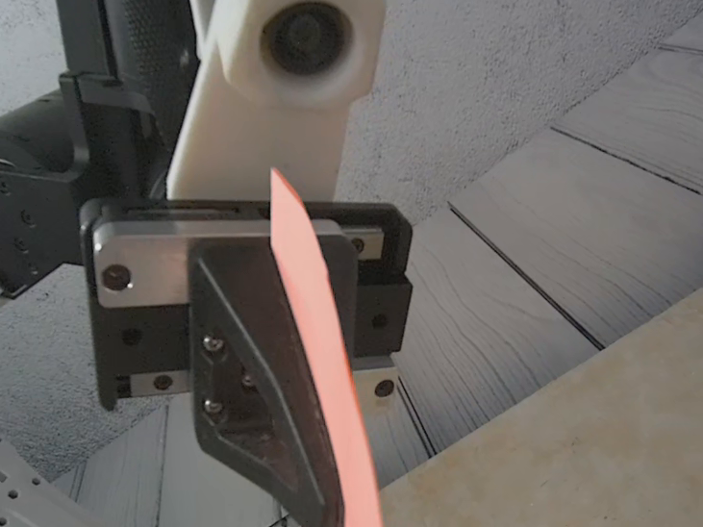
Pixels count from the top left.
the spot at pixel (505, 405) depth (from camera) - 0.715 meters
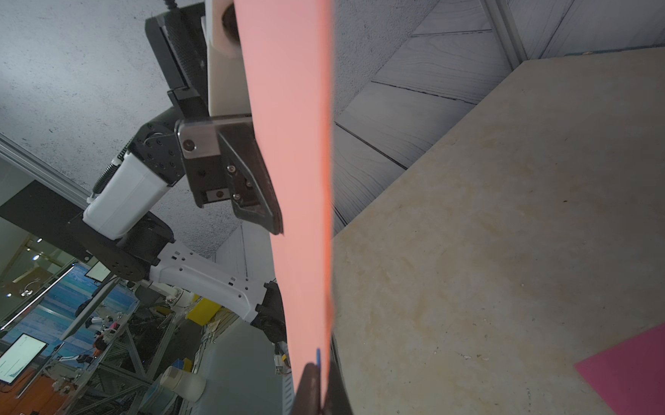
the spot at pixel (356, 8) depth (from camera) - 0.575 meters
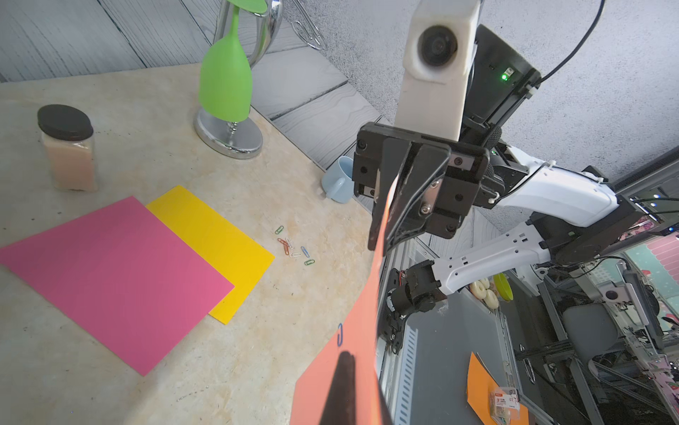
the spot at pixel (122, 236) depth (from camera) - 0.339 meters
